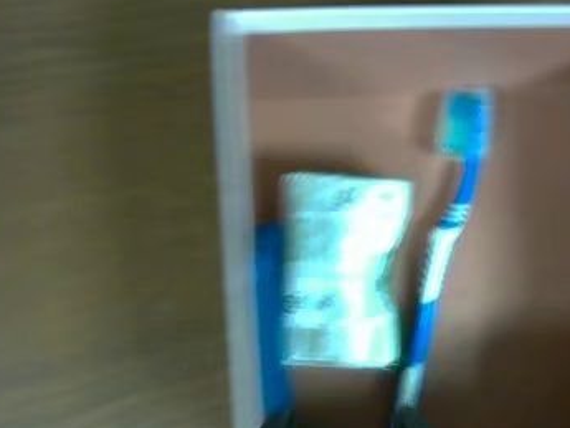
1. Compared with pixel (x=80, y=177), is pixel (x=536, y=19) closer to the camera?
yes
2. Checking: how far is pixel (x=47, y=227) from my camera right now? Use a full sentence.
Along the camera's viewing axis, pixel (x=47, y=227) is 10.7 inches out.
3. distance camera pixel (x=555, y=42)
Use a full sentence.
Along the camera's viewing axis, pixel (x=555, y=42) is 8.0 inches out.
4. quick q: pixel (x=20, y=60) under 5.6 inches from the cam?
no
